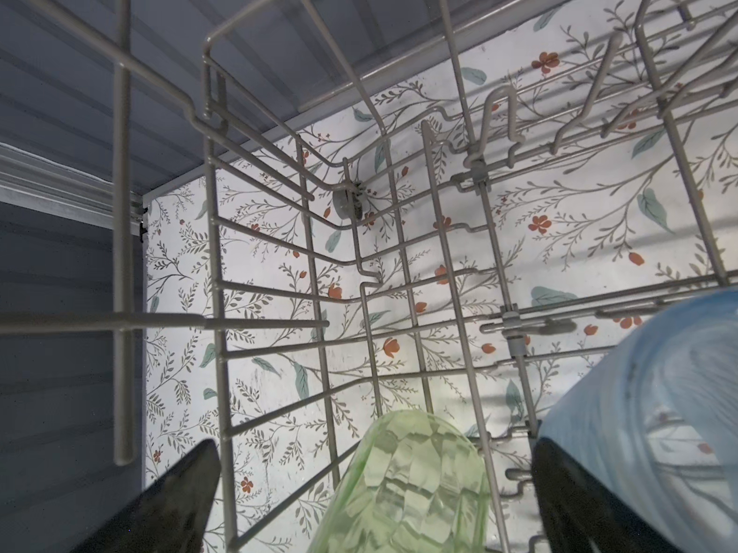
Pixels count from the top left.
Input: The blue cup seen at 693,409: more than 4.3 cm from the lens or not?
Output: Yes.
Input: Pick the nearer of pixel 89,297 and pixel 714,421. Tell me briefly.
Output: Out of pixel 89,297 and pixel 714,421, closest to the camera is pixel 714,421.
Input: Between pixel 89,297 and the blue cup seen at 693,409, what's the distance? Tell me briefly.
Output: From pixel 89,297 to the blue cup seen at 693,409 it is 58.4 cm.
